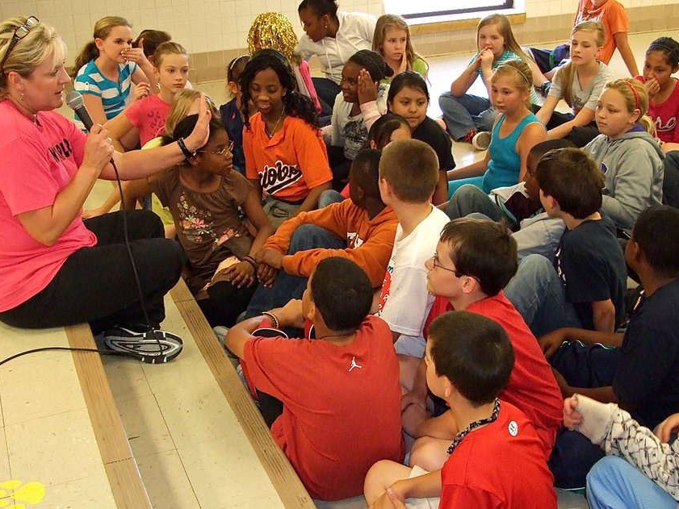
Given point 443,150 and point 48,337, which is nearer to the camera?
point 48,337

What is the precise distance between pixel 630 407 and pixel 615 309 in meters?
0.52

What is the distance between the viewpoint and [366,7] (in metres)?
7.56

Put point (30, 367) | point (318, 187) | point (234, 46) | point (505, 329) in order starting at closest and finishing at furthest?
point (505, 329) → point (30, 367) → point (318, 187) → point (234, 46)

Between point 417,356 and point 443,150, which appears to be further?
point 443,150

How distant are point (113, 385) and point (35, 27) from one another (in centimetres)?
118

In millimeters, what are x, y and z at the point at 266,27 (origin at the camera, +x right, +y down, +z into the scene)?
(-409, -1282, 4715)

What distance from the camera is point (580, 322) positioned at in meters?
2.85

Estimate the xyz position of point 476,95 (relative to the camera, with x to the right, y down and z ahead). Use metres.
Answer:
(0.96, -1.10, 5.73)

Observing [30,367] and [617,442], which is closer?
[617,442]

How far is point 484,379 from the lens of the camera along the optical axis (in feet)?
6.22

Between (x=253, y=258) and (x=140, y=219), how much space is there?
19.0 inches

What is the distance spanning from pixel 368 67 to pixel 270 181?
2.52ft

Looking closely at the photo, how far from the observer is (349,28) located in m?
5.39

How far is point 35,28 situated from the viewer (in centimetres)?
260

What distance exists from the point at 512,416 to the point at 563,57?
449cm

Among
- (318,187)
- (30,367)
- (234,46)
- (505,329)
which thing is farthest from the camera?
(234,46)

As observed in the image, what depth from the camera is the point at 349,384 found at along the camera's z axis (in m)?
2.23

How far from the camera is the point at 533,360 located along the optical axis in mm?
2298

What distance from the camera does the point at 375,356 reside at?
2.27m

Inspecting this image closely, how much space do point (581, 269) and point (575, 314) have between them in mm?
185

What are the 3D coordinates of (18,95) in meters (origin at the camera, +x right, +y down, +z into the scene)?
(-1.00, -0.50, 2.62)

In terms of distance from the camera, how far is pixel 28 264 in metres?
2.71
